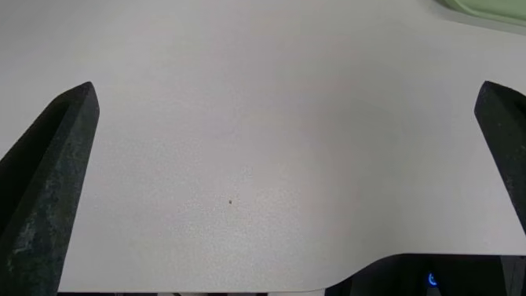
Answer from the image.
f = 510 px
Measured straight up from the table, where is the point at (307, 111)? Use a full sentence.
The point at (307, 111) is 0.0 cm above the table.
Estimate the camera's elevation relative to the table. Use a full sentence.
The camera is 25.8 cm above the table.
